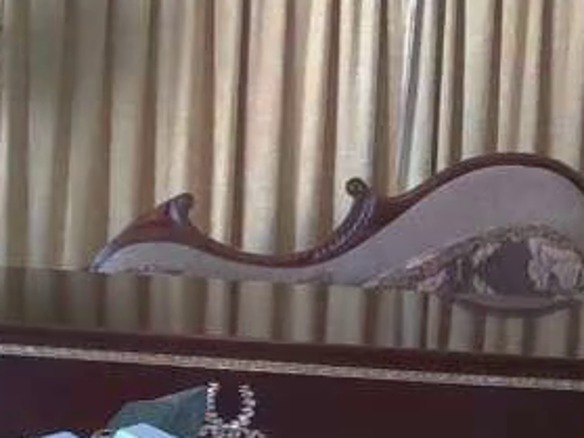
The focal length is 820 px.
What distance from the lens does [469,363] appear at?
1028 mm

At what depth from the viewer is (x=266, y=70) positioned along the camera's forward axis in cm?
318.4

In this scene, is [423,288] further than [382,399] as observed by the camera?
Yes

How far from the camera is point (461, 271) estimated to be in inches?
92.23

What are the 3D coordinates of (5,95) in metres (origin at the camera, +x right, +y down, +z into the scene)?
(-1.122, -0.488, 3.330)

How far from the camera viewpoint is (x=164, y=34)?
127.79 inches

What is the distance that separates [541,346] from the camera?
1.070 m

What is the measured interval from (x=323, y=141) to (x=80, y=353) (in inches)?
86.79

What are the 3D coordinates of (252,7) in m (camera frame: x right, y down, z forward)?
(-0.148, -0.822, 3.200)

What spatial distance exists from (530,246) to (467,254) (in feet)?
0.596

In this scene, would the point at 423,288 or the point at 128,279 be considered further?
the point at 423,288

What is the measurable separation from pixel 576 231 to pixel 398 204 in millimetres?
572

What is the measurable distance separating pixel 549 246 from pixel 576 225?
9.89 inches

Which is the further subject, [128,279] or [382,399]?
[128,279]

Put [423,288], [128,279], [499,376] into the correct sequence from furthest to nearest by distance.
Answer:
[423,288] > [128,279] > [499,376]

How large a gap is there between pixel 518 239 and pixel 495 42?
1.097 meters

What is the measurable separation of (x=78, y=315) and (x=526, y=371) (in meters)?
0.617

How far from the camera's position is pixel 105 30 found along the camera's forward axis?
10.732 feet

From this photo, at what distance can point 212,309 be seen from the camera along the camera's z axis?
4.055ft

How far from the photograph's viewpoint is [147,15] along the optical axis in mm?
3248

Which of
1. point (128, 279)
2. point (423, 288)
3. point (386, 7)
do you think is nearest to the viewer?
point (128, 279)

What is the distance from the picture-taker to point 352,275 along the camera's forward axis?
2.583 metres

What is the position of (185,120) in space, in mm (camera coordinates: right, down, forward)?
(-408, -384, 3238)
